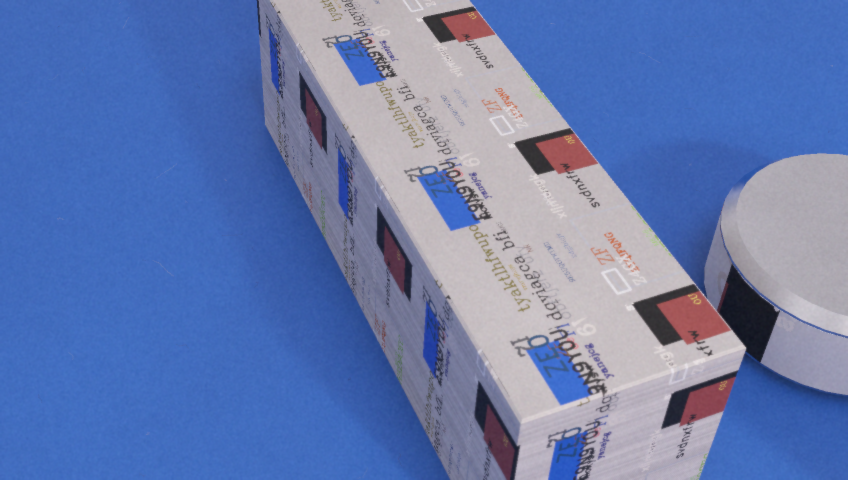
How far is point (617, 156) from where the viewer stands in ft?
1.490

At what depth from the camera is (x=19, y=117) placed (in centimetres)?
45.6

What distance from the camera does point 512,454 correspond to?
0.290 m

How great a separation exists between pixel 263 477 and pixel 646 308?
4.83 inches

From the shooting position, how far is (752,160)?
456mm

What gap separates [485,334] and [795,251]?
12.6 centimetres

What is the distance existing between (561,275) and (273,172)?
0.160 metres

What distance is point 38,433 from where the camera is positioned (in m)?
0.353

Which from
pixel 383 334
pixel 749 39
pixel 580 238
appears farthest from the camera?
pixel 749 39

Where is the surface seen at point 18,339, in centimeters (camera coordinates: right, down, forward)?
(-12.9, 3.2, 37.8)

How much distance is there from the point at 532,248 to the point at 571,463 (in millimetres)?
58

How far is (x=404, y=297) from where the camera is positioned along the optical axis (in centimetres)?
34.2

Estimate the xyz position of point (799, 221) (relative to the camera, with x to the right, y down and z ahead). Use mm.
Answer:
(121, -6, 381)

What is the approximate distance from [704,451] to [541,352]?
6.8 centimetres

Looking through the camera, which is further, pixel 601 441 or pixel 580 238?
pixel 580 238

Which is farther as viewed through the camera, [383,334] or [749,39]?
[749,39]

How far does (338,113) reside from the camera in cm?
35.9

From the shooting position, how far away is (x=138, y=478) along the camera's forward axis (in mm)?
343

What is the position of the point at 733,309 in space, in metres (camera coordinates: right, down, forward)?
(0.099, 0.022, 0.378)

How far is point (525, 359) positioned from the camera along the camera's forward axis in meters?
0.293

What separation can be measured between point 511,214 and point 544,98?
0.054m

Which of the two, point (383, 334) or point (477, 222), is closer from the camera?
point (477, 222)

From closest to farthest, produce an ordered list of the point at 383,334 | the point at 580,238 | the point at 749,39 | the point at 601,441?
the point at 601,441 < the point at 580,238 < the point at 383,334 < the point at 749,39
